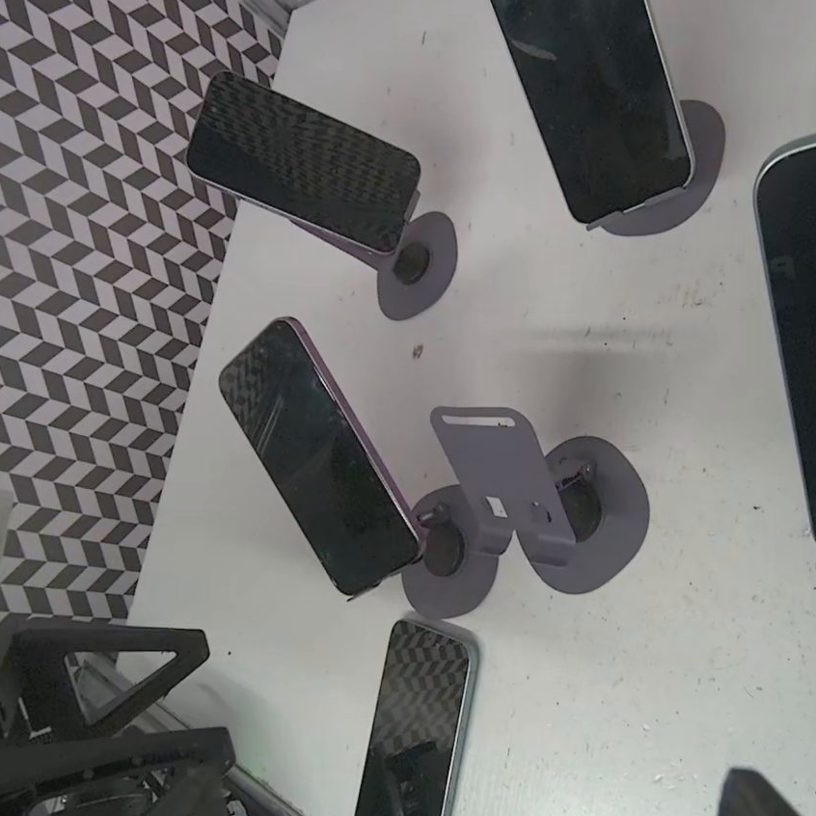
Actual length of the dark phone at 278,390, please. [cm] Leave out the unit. 14.7
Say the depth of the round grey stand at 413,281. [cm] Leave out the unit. 49.6
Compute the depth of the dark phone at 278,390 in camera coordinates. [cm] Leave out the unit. 36.7
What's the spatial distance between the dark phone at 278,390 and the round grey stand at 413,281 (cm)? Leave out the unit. 17.2
